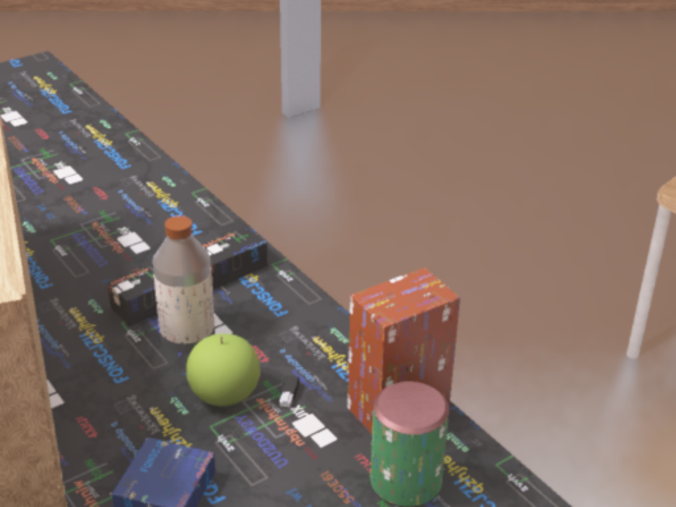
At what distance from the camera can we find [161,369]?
1.244 meters

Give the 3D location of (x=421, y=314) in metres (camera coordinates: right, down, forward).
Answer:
(0.085, 0.063, 1.081)

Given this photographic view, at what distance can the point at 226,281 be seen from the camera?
137.9 centimetres

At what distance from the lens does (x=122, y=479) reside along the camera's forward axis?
1.063 metres

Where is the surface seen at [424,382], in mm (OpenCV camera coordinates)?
(93, 138, 1141)

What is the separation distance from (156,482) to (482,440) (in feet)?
1.159

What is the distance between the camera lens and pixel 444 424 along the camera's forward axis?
1029 millimetres

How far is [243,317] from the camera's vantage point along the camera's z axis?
1.326 meters

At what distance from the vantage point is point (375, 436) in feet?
3.439

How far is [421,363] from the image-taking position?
112.2cm

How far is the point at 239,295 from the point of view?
4.476 ft

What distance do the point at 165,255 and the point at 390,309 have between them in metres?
0.284

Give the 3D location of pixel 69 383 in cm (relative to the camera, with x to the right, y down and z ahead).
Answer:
(-31.0, 15.0, 122.1)

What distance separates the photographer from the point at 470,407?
242.9 centimetres
